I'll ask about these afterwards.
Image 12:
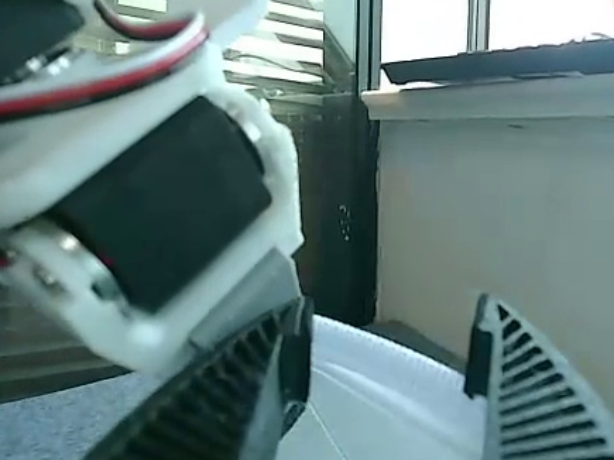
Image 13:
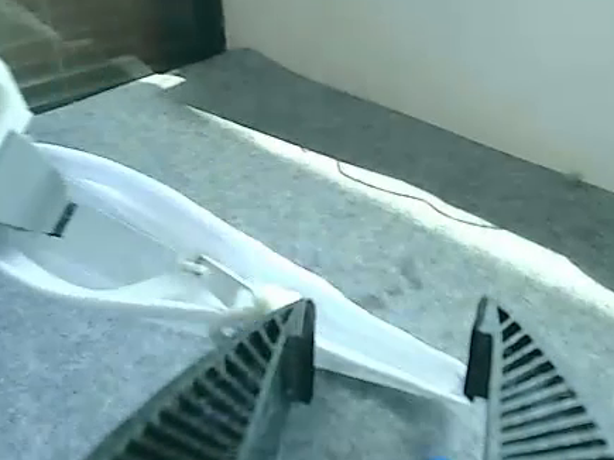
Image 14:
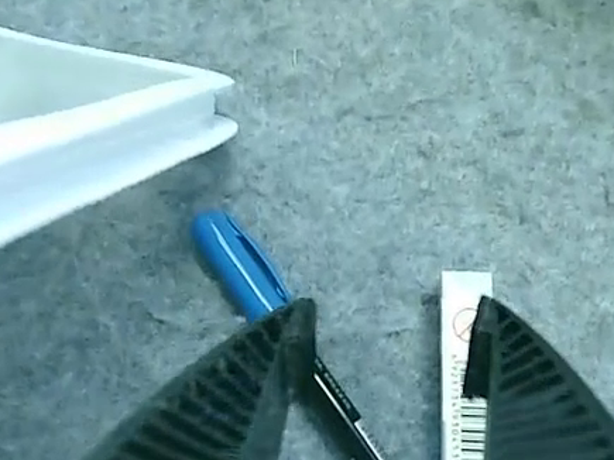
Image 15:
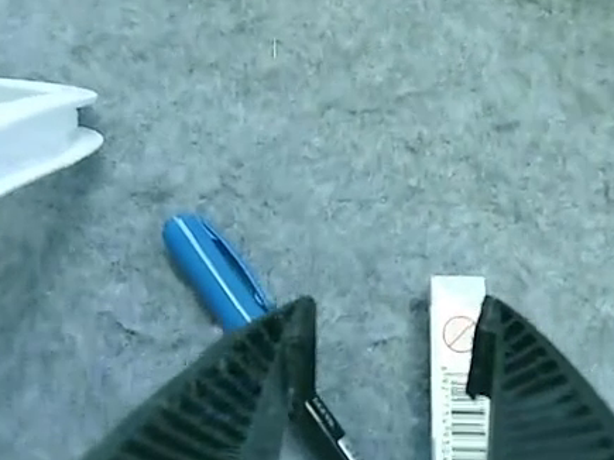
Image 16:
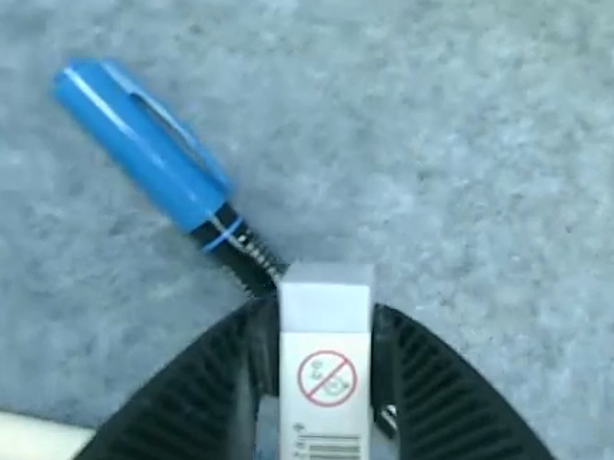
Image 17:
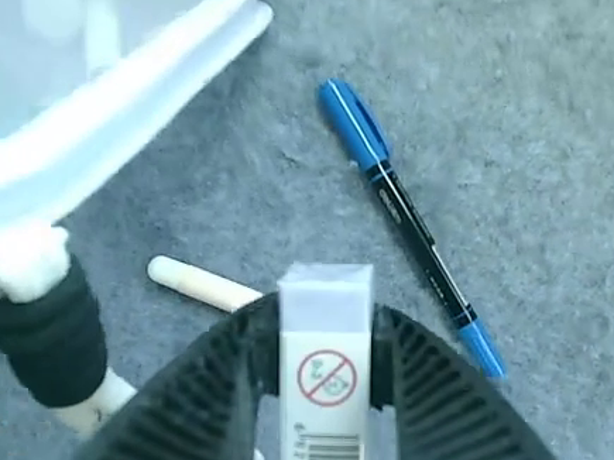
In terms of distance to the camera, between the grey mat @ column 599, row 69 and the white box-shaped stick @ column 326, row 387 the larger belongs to the grey mat.
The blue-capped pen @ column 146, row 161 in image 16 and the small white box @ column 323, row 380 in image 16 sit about 5.7 cm from each other.
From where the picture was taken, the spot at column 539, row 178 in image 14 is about 20.6 cm away.
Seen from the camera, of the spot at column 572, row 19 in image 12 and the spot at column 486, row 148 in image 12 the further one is the spot at column 572, row 19 in image 12.
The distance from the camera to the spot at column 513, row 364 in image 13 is 10.5 cm.
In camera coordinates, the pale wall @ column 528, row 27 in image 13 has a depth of 44.7 cm.
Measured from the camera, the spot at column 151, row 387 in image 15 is 19.2 cm away.
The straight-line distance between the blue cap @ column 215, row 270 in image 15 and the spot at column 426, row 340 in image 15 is 6.5 cm.
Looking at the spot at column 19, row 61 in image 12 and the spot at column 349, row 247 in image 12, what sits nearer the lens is the spot at column 19, row 61 in image 12.
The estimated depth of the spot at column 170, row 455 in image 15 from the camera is 8.9 cm.
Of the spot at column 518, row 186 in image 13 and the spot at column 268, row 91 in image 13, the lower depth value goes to the spot at column 518, row 186 in image 13.
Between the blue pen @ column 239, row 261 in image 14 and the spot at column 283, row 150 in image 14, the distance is 4.4 cm.
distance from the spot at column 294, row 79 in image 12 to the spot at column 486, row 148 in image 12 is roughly 23.6 cm
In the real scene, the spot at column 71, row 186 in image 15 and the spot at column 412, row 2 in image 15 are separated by 12.9 cm, point to point.
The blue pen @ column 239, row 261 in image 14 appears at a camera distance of 20.0 cm.
